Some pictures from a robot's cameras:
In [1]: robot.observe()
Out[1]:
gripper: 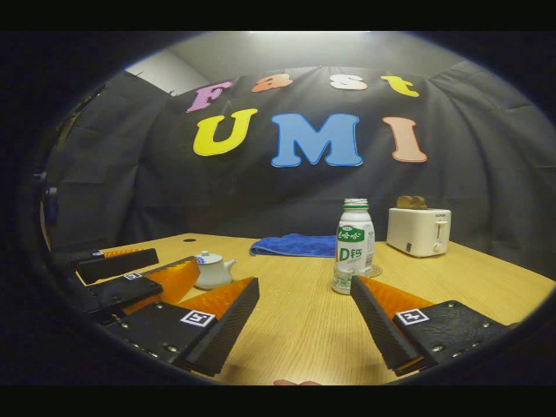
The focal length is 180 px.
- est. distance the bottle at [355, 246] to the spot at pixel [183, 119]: 40.7in
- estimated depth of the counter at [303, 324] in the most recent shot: 6.8in
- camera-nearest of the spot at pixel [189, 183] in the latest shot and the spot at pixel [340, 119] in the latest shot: The spot at pixel [340, 119] in the latest shot
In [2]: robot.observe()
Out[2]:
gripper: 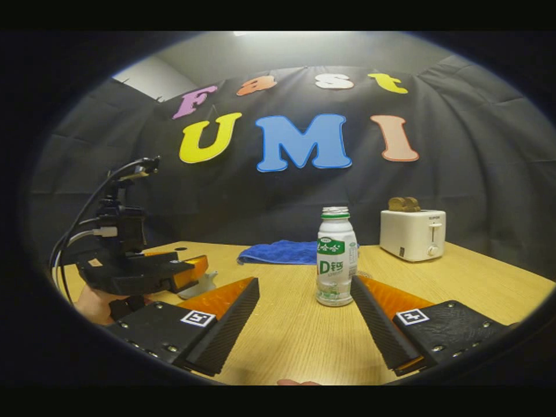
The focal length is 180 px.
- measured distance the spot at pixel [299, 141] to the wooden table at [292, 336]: 25.9in
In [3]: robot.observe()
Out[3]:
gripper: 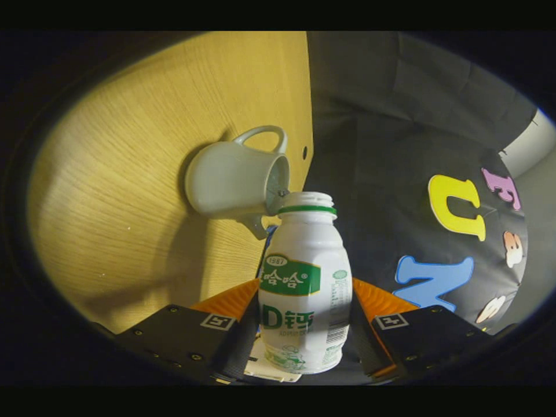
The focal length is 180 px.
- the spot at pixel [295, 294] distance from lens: 3.3in
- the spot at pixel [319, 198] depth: 4.2in
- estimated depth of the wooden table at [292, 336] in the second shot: 6.3in
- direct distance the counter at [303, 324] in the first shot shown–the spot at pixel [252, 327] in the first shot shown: 2.6in
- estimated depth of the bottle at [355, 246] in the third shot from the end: 9.4in
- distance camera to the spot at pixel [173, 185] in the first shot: 30.0in
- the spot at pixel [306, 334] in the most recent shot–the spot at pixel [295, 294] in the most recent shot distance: 1.3in
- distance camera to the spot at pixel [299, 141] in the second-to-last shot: 24.3in
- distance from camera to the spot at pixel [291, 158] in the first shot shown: 25.9in
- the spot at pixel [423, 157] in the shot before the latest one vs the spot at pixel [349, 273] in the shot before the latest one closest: The spot at pixel [349, 273] in the shot before the latest one
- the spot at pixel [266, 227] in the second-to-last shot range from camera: 26.3in
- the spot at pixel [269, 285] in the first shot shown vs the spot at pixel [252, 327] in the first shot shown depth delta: 5.1in
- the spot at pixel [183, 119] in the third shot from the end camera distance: 28.3in
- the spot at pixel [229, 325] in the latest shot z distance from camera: 2.4in
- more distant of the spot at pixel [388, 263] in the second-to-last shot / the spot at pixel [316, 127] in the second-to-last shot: The spot at pixel [316, 127] in the second-to-last shot
